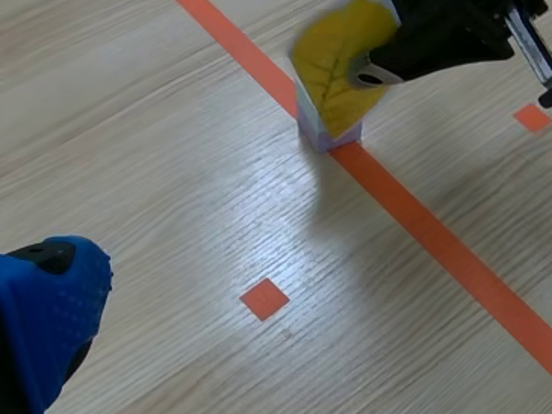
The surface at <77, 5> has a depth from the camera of 0.463 m.
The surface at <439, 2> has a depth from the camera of 0.266 m.
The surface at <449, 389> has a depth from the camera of 0.294 m.
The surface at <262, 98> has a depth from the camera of 0.403 m.
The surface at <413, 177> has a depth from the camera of 0.363 m.
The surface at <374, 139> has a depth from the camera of 0.379 m.
